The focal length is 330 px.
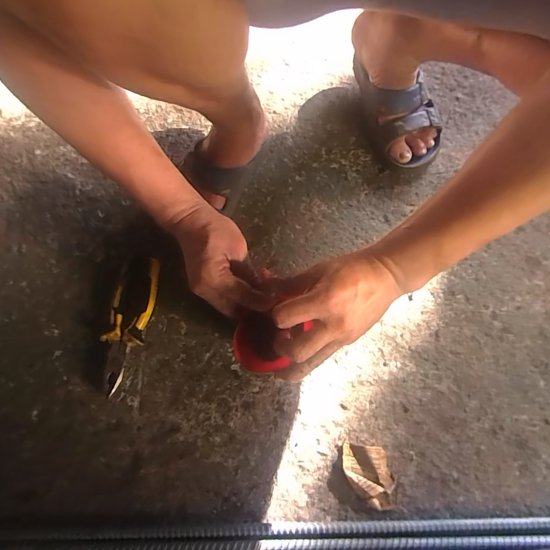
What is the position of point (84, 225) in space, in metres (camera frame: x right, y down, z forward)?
(-0.319, -0.083, 0.555)

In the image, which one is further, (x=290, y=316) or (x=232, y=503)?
(x=232, y=503)

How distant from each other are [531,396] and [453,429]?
0.123 meters

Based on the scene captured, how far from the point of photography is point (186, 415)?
1.497ft

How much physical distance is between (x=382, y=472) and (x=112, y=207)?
571mm

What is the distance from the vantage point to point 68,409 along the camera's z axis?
45.8cm

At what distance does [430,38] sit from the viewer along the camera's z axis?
1.516 feet

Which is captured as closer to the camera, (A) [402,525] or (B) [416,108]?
(A) [402,525]

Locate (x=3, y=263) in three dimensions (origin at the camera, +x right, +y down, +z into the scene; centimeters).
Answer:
(-43.7, -1.8, 53.4)

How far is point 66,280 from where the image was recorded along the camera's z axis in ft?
1.713

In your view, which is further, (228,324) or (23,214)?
(23,214)

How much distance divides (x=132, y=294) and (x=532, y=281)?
0.619 meters

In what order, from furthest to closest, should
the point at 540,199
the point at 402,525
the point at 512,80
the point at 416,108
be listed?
1. the point at 416,108
2. the point at 402,525
3. the point at 512,80
4. the point at 540,199

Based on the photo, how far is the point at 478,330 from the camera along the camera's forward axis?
48.9 centimetres

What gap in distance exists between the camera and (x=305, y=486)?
0.427 meters

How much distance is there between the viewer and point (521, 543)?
396mm

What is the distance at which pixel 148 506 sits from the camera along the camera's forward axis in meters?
0.425

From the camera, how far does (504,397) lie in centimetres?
45.8

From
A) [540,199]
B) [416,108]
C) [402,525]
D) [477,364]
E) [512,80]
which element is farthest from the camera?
[416,108]

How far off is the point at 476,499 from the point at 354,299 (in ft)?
1.102

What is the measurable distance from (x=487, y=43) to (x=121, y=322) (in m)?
0.588

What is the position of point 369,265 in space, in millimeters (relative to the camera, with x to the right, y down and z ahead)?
(91, -9, 320)

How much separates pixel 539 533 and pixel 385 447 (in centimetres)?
20.0
